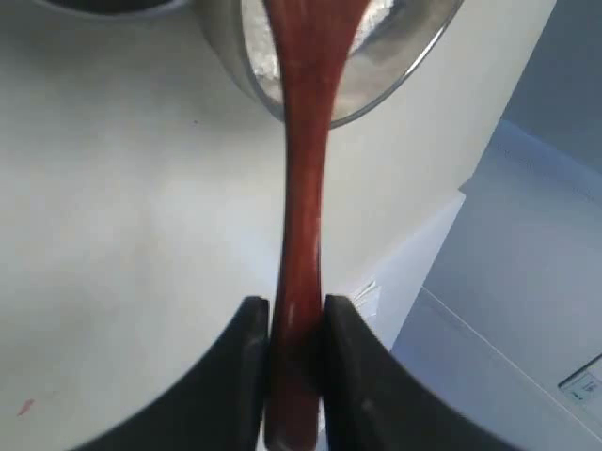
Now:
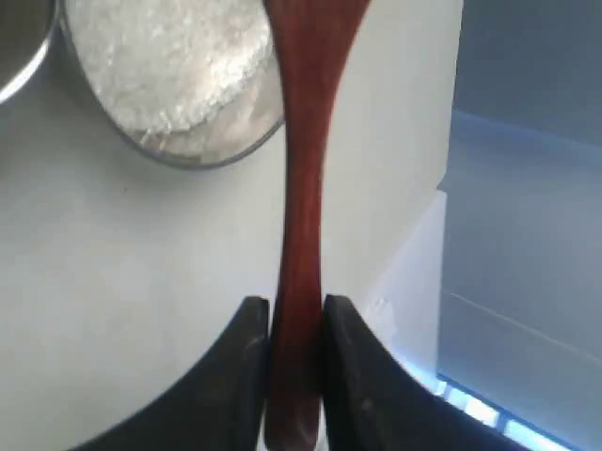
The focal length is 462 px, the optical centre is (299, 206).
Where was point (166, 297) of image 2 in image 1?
[197, 239]
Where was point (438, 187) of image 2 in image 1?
[460, 188]
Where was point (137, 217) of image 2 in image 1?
[196, 152]
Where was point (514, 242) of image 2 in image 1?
[505, 257]
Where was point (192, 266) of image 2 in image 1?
[228, 214]
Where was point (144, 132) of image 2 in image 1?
[252, 70]
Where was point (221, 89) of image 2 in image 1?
hidden
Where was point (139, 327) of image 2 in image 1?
[164, 262]
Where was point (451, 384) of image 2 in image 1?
hidden
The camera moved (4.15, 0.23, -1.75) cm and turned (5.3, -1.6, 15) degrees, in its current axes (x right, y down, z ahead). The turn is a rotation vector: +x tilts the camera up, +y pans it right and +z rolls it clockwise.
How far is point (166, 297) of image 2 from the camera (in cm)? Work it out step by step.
Match in image 1: (197, 239)
Lens distortion: small
Without the rotation = (197, 239) rotated by (-5.3, 1.6, -15) degrees = (227, 306)
Shift in x = 227 - 166 = 61 px
Pixels from centre = 227 - 299 = -72 px
Depth = (focal length × move right - pixels from centre × move ahead) / shift = (462 × 4.15 - (-72) × (-1.75)) / 61 = (1917.3 - 126) / 61 = 1791.3 / 61 = 29.4 cm
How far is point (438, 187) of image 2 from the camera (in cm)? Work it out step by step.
Match in image 1: (460, 188)
Lens distortion: small
Without the rotation = (460, 188) rotated by (-5.3, 1.6, -15) degrees = (469, 187)
Shift in x = 469 - 438 = 31 px
Pixels from centre = 469 - 299 = 170 px
Depth = (focal length × move right - pixels from centre × move ahead) / shift = (462 × 4.15 - 170 × (-1.75)) / 31 = (1917.3 - (-297.5)) / 31 = 2214.8 / 31 = 71.4 cm
